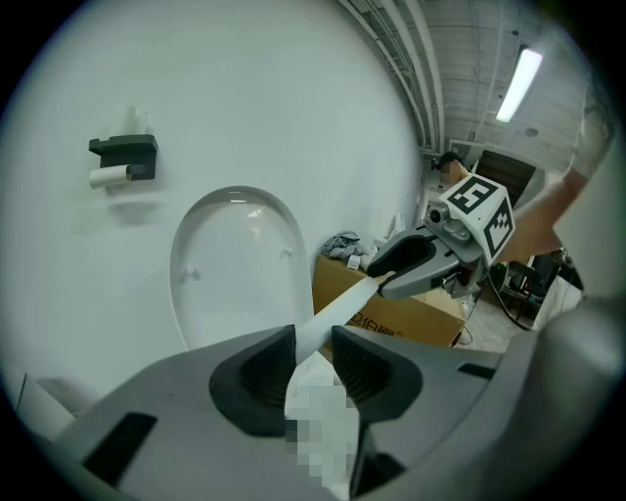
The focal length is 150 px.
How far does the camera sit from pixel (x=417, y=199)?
345.7 cm
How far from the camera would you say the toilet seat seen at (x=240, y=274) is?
34.7 cm
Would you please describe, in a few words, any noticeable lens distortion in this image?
Strong fisheye distortion with dark corners.
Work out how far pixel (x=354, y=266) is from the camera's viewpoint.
80.0 cm
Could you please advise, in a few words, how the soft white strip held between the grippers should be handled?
Grip gently and avoid tearing it.
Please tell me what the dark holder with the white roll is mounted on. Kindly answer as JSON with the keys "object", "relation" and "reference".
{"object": "dark holder with white roll", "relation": "on", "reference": "white wall"}
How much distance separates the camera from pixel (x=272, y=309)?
43.6 cm
